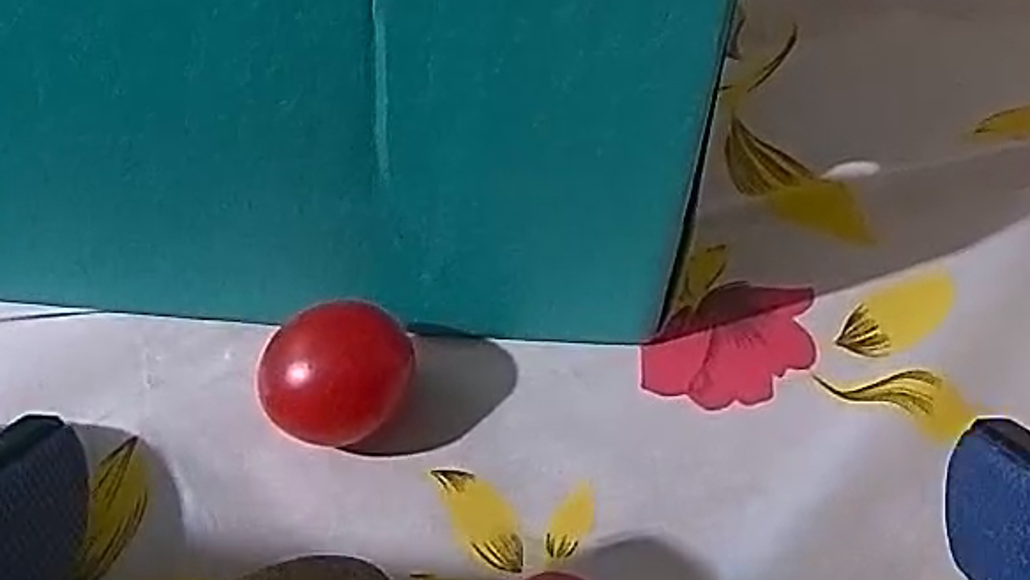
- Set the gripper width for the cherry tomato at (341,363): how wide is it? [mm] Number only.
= 26
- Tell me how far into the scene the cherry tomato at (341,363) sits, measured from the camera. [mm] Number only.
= 218
